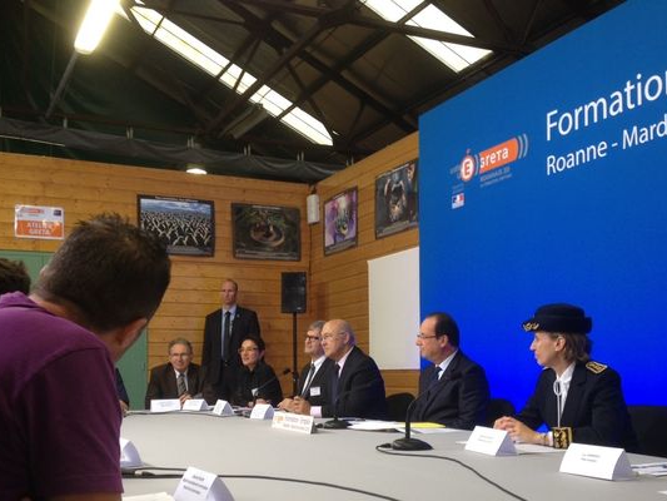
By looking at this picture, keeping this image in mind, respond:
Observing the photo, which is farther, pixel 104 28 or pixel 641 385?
pixel 104 28

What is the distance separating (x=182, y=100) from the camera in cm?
968

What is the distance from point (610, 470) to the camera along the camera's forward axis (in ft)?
5.53

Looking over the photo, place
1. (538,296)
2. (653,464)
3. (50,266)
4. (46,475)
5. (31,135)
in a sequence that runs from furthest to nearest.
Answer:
1. (31,135)
2. (538,296)
3. (653,464)
4. (50,266)
5. (46,475)

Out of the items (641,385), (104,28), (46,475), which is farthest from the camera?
(104,28)

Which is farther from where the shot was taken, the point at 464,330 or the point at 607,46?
the point at 464,330

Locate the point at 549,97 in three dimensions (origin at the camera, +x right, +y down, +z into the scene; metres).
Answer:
(1.32, -0.93, 4.48)

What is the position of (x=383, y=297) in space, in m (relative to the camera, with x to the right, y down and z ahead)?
(0.46, 0.43, 6.79)

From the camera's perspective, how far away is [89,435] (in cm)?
89

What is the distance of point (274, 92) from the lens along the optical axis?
9.10 meters

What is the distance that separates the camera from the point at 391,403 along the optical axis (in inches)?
186

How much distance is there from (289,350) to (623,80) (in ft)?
16.8

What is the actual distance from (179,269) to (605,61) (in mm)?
4974

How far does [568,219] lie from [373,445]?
94.2 inches

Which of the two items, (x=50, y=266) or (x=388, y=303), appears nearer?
(x=50, y=266)

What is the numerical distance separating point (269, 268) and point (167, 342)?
1413mm

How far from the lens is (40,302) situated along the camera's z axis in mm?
1039

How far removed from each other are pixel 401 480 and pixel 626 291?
2.63 m

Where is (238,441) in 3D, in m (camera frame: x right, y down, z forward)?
(-0.34, 0.68, 2.61)

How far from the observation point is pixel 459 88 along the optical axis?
7757mm

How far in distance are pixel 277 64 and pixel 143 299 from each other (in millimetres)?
6607

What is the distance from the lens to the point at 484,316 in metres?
5.00

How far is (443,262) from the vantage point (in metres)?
5.57
